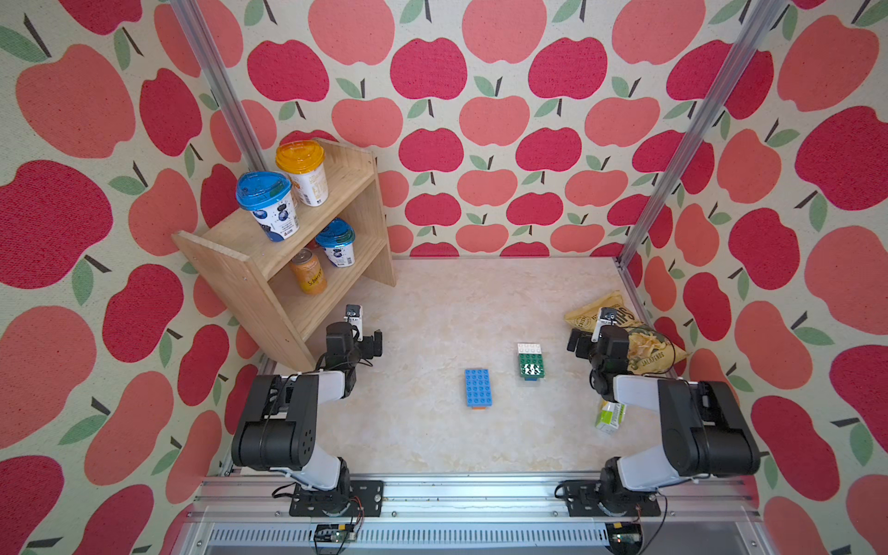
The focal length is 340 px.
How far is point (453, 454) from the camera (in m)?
0.820
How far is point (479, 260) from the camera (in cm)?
123.9
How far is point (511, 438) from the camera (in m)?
0.842
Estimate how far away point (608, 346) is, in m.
0.746
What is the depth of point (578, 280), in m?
1.176
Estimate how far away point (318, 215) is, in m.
0.723
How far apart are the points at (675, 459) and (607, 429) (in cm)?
38.6
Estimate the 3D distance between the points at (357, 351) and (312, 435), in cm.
34.5
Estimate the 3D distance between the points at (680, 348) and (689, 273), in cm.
20.8
